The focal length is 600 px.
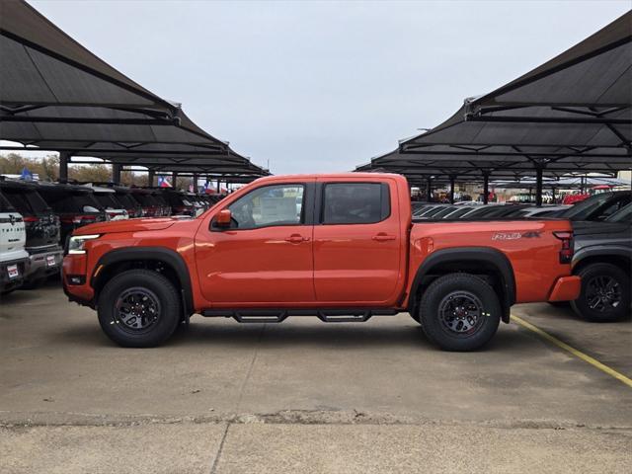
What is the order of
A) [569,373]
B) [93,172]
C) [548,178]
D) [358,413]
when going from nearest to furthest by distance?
[358,413] → [569,373] → [548,178] → [93,172]

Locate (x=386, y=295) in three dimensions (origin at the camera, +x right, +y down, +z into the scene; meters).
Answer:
(0.77, 0.64, 6.52)

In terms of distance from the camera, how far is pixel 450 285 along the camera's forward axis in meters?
6.50

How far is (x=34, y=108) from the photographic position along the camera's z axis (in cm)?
1271

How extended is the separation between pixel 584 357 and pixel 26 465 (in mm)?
5421

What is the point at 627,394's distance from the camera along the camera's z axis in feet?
17.2

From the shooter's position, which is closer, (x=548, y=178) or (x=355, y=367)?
(x=355, y=367)

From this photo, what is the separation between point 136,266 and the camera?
22.4ft

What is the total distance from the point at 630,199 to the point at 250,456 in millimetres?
8651

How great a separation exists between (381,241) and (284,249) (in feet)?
3.43

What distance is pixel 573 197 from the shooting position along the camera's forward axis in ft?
192

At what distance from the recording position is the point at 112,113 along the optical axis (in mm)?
15031

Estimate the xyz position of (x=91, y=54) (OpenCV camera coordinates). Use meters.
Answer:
(-3.54, -2.87, 9.45)

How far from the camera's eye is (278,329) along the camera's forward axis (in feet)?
25.6

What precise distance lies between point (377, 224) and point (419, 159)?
20850 millimetres

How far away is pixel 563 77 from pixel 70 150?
58.2ft

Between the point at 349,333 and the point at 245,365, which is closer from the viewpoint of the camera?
the point at 245,365

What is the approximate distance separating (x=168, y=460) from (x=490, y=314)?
3.90 metres

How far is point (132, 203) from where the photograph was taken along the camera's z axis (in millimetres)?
15750

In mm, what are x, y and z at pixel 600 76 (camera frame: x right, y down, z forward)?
(5076, -2859, 10695)

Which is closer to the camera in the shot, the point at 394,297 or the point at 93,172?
the point at 394,297

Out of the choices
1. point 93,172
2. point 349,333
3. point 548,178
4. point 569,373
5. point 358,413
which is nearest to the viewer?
point 358,413

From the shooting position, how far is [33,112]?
15.9 meters
